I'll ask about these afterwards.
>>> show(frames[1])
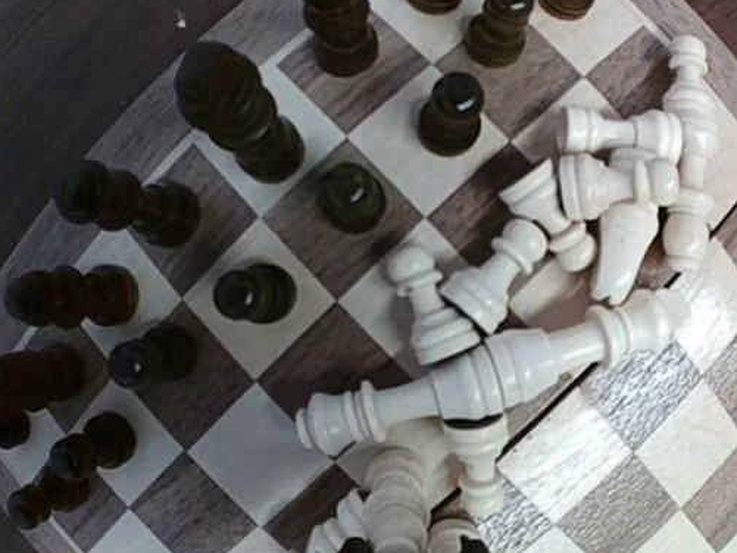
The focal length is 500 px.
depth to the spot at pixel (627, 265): 11 cm
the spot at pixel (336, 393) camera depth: 12 cm
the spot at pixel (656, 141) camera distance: 11 cm
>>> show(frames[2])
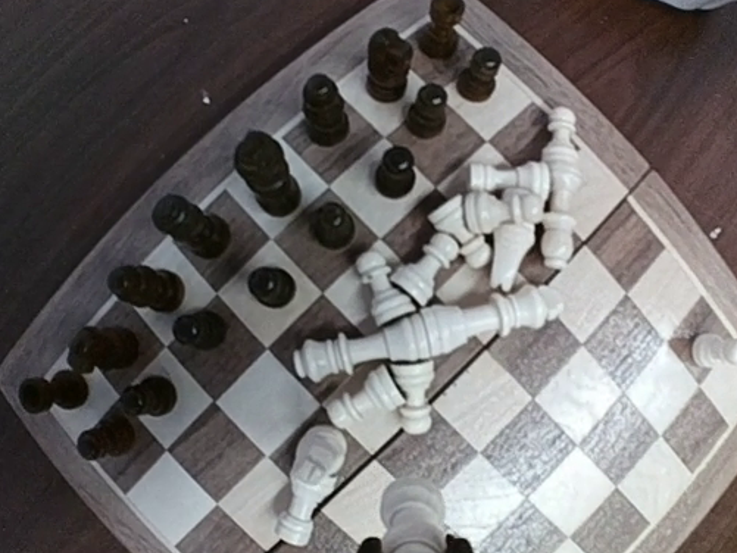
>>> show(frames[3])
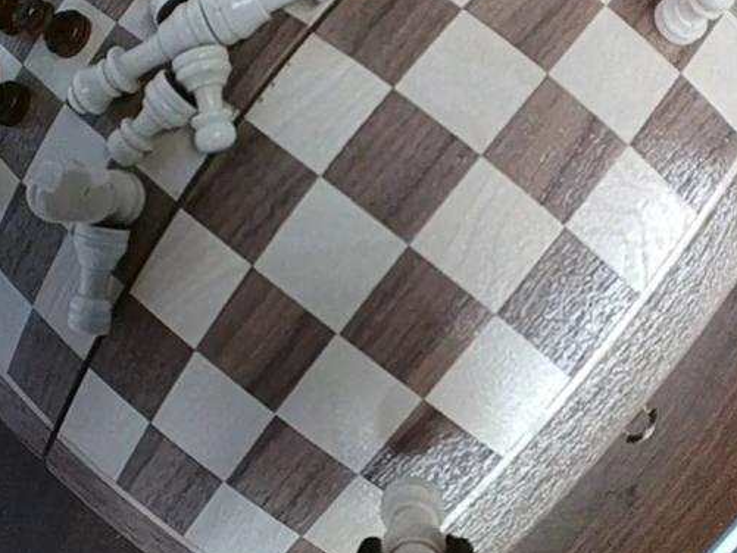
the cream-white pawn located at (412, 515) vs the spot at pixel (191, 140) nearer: the cream-white pawn located at (412, 515)
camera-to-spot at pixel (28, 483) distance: 18 cm
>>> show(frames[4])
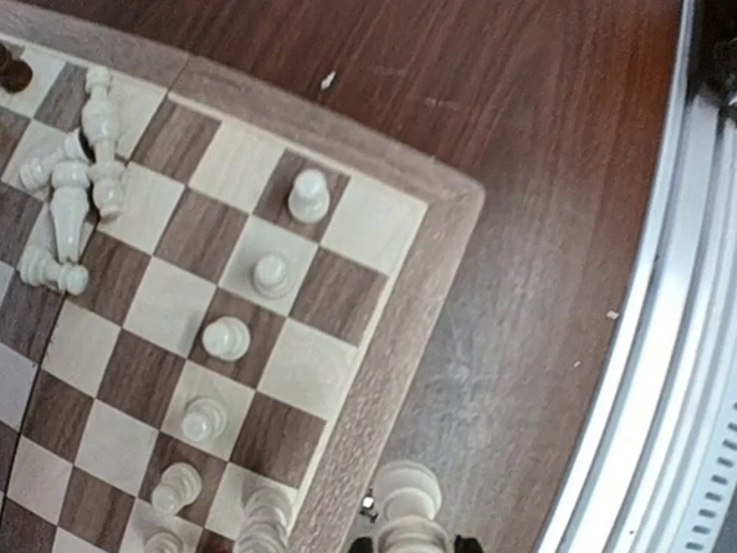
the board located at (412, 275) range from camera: 20 cm
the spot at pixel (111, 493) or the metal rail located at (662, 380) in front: the spot at pixel (111, 493)
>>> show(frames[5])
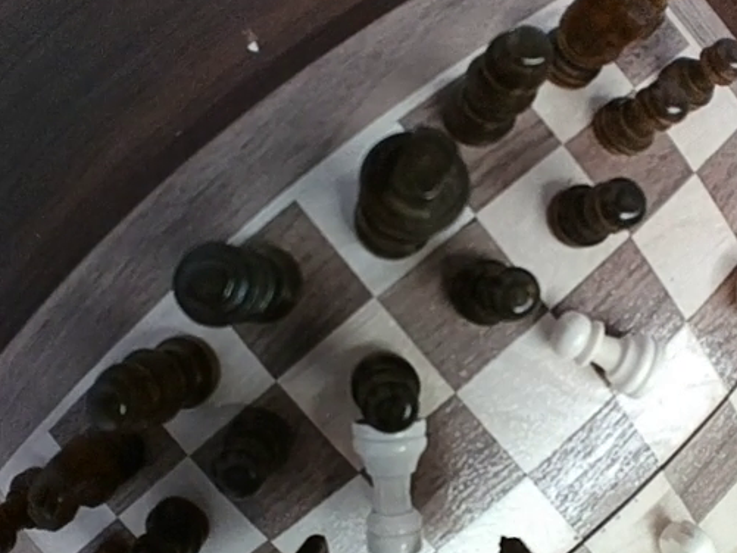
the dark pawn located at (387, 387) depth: 9 cm
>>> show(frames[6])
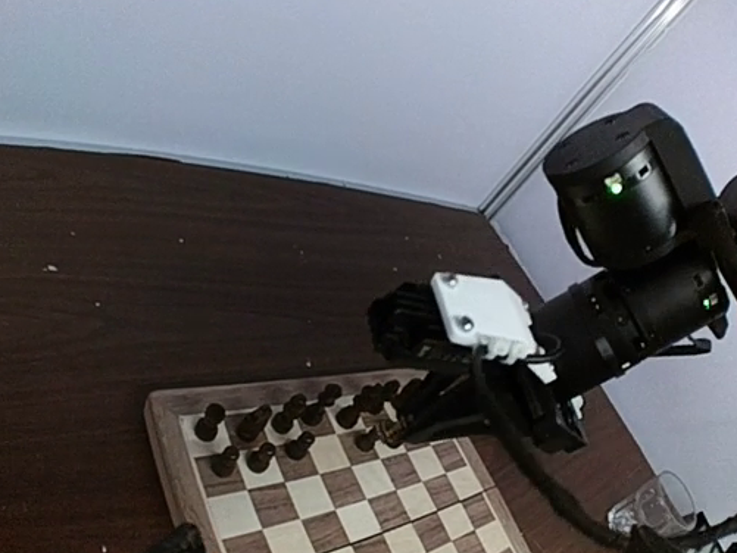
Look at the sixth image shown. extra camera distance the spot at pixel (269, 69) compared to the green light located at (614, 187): 36 cm
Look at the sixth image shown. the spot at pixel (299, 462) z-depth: 35 cm
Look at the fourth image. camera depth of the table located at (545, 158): 24 cm
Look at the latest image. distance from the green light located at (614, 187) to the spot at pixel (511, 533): 35 cm
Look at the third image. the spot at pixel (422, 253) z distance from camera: 13 cm
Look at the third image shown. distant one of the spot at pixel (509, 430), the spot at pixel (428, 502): the spot at pixel (509, 430)
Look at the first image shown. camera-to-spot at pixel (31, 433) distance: 13 cm
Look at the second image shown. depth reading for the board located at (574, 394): 19 cm
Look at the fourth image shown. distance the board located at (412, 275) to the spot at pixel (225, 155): 9 cm
